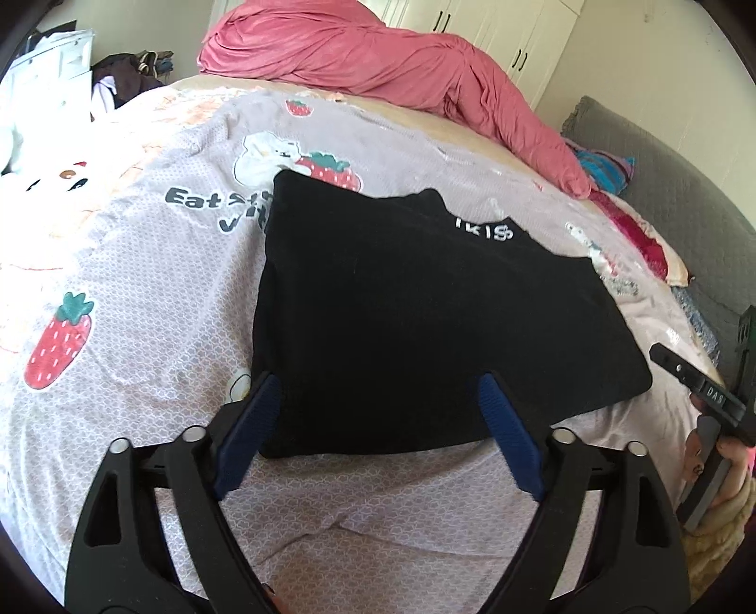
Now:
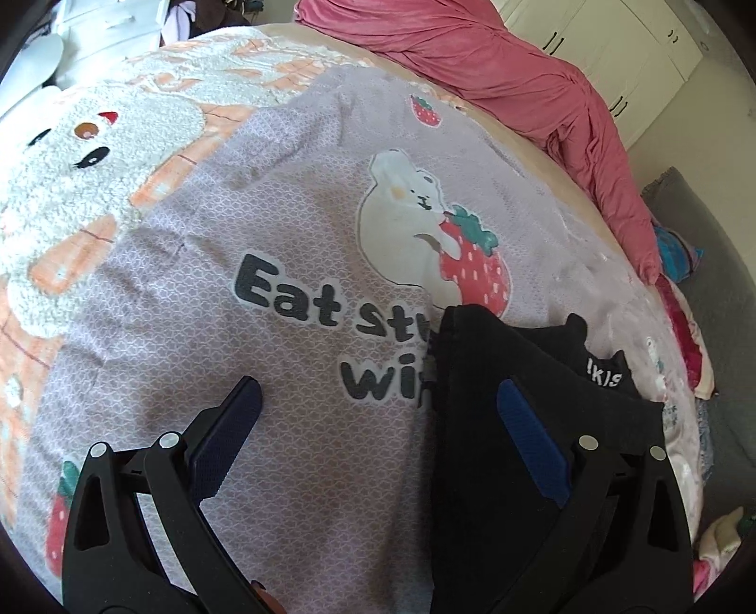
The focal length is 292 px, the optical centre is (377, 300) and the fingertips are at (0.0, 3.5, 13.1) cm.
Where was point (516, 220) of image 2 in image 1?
[373, 153]
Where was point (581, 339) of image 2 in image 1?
[439, 205]
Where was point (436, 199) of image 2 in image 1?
[295, 151]
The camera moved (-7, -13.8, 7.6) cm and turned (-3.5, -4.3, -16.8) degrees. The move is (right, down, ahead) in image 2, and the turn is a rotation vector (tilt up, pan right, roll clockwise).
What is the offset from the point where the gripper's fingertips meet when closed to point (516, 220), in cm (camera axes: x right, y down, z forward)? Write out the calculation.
In image 1: (373, 153)
Lens distortion: too large to triangulate
Depth ≈ 29.8 cm
Right of the camera ≈ 15.9 cm
Down from the camera ≈ -9.1 cm
Offset = (right, down, depth) − fingertips = (15.9, -9.1, 29.8) − (0.0, 3.5, 13.1) = (15.9, -12.6, 16.7) cm
Is that point where the fingertips would close? no
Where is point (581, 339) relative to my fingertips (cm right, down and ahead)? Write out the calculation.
In image 1: (439, 205)
Lens distortion: too large to triangulate
Depth ≈ 21.9 cm
Right of the camera ≈ 18.9 cm
Down from the camera ≈ 3.6 cm
Offset = (right, down, depth) − fingertips = (18.9, 3.6, 21.9) − (0.0, 3.5, 13.1) = (18.9, 0.1, 8.8) cm
Is that point where the fingertips would close? no
